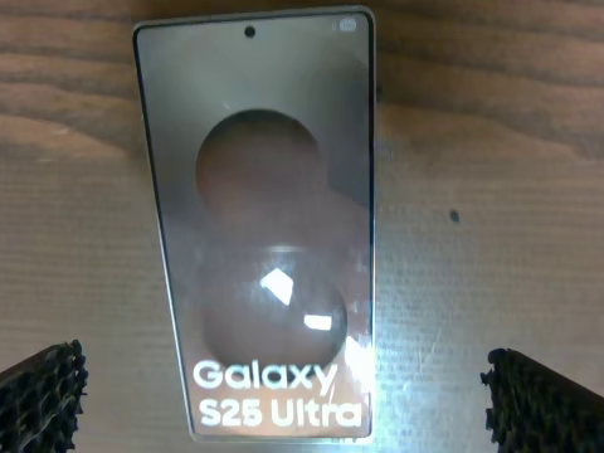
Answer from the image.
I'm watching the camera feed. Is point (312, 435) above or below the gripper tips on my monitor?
below

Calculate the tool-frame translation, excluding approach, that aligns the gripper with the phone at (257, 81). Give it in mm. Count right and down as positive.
[-12, -56]

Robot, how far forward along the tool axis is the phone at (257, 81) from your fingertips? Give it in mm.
68

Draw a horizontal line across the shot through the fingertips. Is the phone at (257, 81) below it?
no

